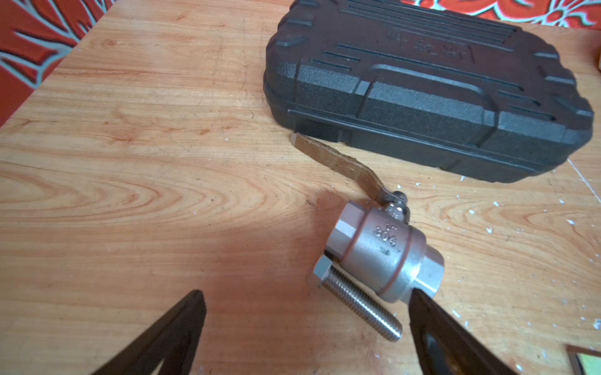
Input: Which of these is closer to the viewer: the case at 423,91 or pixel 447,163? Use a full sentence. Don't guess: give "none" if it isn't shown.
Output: Looking at the case at 423,91 and pixel 447,163, the camera sits closer to the case at 423,91.
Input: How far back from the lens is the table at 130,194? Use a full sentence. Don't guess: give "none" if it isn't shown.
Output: The depth at the table at 130,194 is 170 millimetres.
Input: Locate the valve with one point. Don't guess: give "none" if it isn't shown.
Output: 383,250
